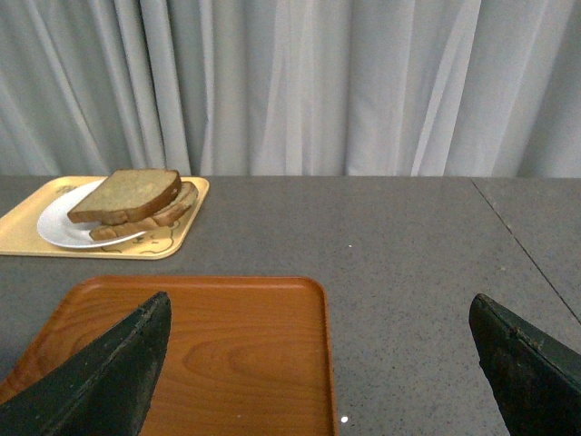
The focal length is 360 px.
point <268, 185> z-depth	67.1 cm
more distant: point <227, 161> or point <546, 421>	point <227, 161>
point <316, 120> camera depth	64.0 cm
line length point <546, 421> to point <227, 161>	67.0 cm
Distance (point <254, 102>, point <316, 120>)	11.2 cm
